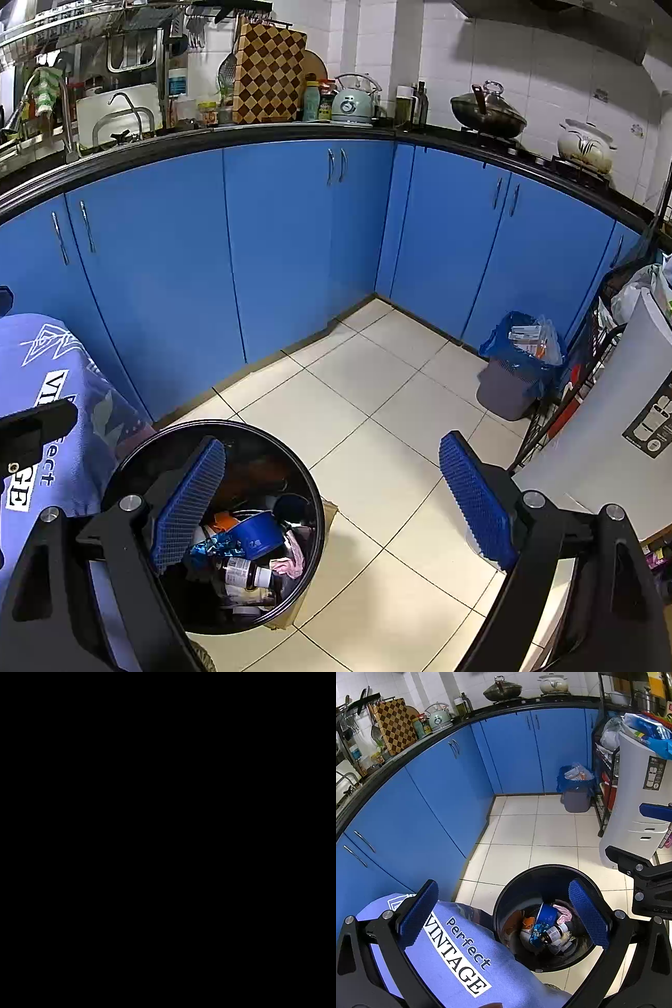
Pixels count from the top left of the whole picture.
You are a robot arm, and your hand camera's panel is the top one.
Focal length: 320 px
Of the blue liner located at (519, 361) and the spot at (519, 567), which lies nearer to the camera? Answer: The spot at (519, 567).
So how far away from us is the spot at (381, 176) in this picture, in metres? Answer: ~1.062 metres.
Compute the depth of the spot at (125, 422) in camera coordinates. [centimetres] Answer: ~31.5 centimetres.
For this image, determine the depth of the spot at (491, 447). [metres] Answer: ~0.879 metres.
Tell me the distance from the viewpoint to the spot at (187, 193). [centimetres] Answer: ~59.6 centimetres.
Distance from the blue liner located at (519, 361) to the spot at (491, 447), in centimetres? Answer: ~28.7 centimetres.
